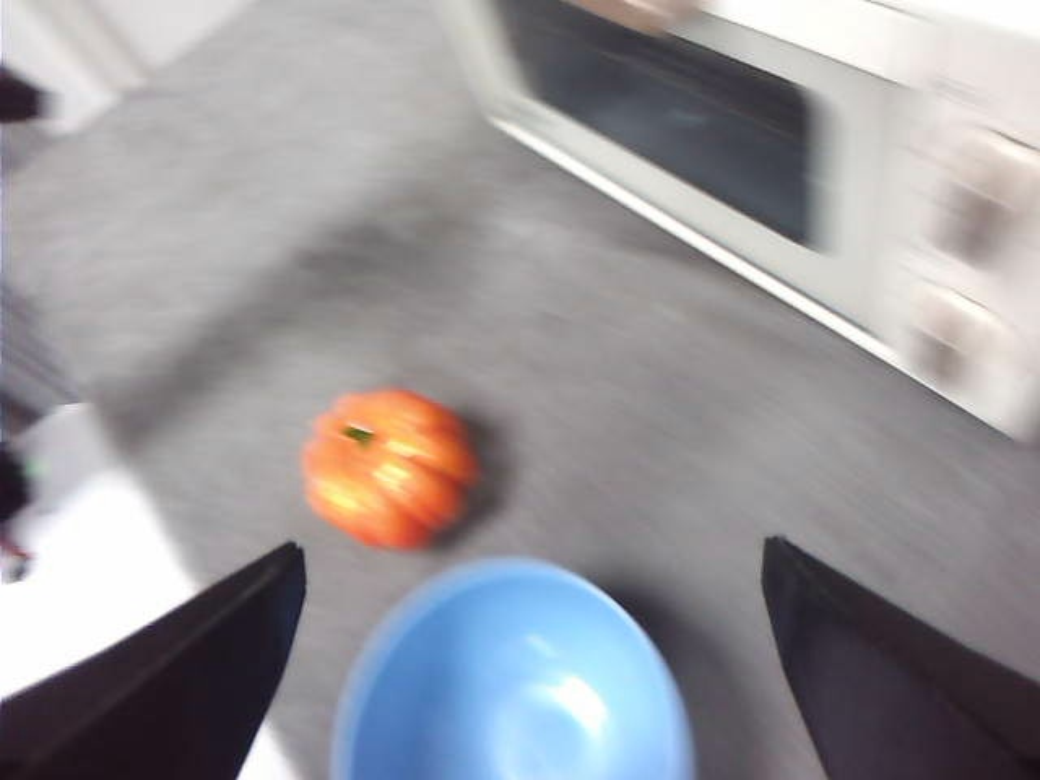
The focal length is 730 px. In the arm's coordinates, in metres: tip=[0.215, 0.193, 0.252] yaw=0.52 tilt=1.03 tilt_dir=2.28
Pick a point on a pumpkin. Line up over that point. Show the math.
Pumpkin: pixel (390, 465)
Spot straight below the gripper: (681, 755)
Gap right in the picture ≈ -0.127 m
Gap up in the picture ≈ 0.134 m
Picture right, in the arm's axes = (cos(yaw), sin(yaw)) = (cos(0.52), sin(0.52)) = (0.868, 0.497)
Picture up, in the arm's axes = (-sin(yaw), cos(yaw)) = (-0.497, 0.868)
Move = gap right × picture right + gap up × picture up = -0.127 × (0.868, 0.497) + 0.134 × (-0.497, 0.868) = (-0.177, 0.053) m
Goal = tip + move = (0.215, 0.193) + (-0.177, 0.053) = (0.038, 0.246) m
Distance to move = √((-0.177)² + 0.053²) = 0.185 m
Lined up already (within 0.02 m)? 0.185 ≥ 0.02, so no
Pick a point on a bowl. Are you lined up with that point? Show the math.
Bowl: pixel (512, 683)
Spot straight below the gripper: (681, 755)
Gap right in the picture ≈ -0.079 m
Gap up in the picture ≈ 0.041 m
Picture right, in the arm's axes = (cos(yaw), sin(yaw)) = (cos(0.52), sin(0.52)) = (0.868, 0.497)
Picture up, in the arm's axes = (-sin(yaw), cos(yaw)) = (-0.497, 0.868)
Move = gap right × picture right + gap up × picture up = -0.079 × (0.868, 0.497) + 0.041 × (-0.497, 0.868) = (-0.089, -0.004) m
Goal = tip + move = (0.215, 0.193) + (-0.089, -0.004) = (0.126, 0.189) m
Distance to move = √((-0.089)² + (-0.004)²) = 0.089 m
Lined up (within 0.02 m)? 0.089 ≥ 0.02, so no
